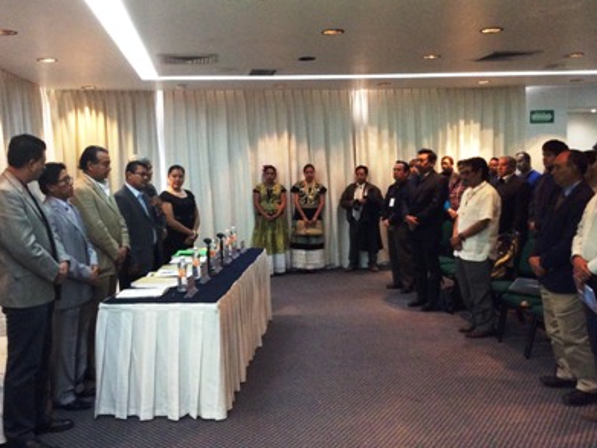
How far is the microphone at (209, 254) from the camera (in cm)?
492.8
